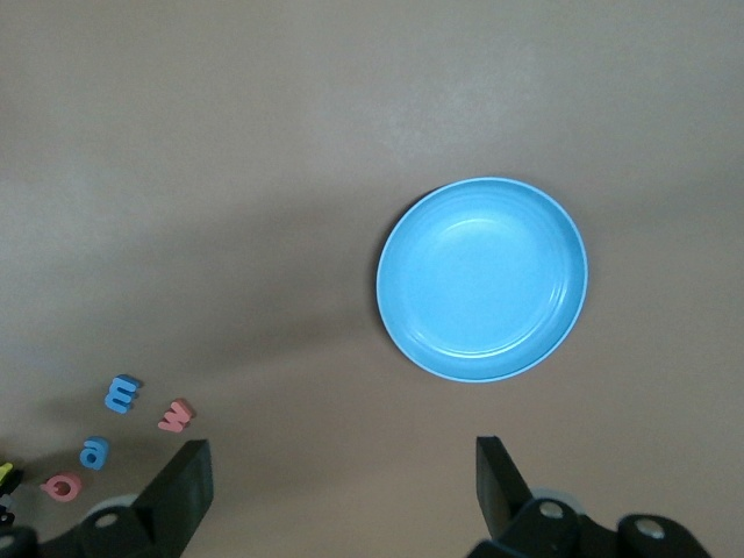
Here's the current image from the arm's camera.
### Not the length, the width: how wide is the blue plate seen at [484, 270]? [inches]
7.8

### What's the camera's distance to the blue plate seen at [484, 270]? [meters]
0.437

